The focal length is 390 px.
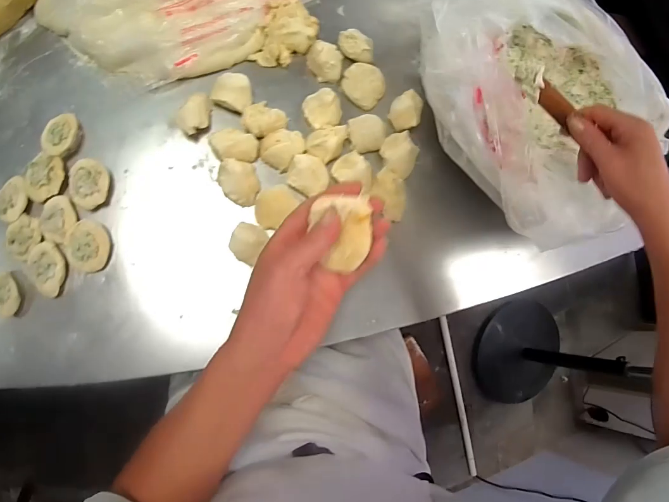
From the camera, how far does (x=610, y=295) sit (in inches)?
58.57

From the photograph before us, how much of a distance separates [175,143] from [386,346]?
1.281 ft

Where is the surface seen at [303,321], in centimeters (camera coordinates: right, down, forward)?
(-2.5, 5.6, 30.4)

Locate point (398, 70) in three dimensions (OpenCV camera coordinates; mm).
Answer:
(88, -260, 514)

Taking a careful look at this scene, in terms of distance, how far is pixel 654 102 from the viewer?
1.225 ft

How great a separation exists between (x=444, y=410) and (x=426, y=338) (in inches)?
11.85

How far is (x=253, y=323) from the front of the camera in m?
0.283

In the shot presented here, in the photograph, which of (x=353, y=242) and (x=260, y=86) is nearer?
(x=353, y=242)

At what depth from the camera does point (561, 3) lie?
0.368m

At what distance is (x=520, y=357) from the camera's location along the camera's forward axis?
1.394 metres

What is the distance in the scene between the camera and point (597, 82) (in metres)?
0.430

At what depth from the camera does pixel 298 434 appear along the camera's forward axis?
409 millimetres

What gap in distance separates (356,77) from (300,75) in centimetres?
7.4

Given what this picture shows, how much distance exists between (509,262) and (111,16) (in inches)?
24.45

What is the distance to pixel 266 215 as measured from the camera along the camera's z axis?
43.3cm

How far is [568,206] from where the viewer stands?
0.346 metres

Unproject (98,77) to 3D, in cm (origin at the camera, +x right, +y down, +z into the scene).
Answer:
(-31.4, -21.6, 40.1)

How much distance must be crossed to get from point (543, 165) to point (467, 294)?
195 mm

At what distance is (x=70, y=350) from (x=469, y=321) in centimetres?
137.6
